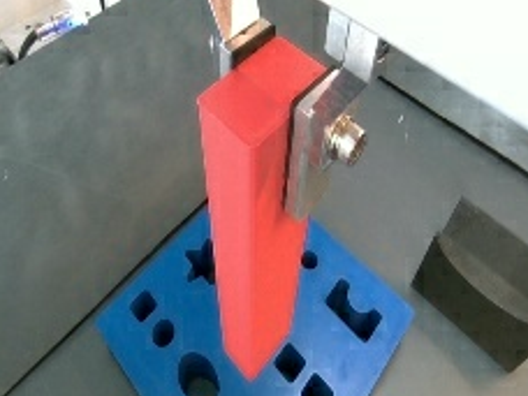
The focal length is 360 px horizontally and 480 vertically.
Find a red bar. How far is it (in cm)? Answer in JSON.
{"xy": [246, 116], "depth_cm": 11.6}
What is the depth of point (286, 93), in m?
0.122
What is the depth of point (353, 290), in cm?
37.3
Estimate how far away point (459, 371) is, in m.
0.384
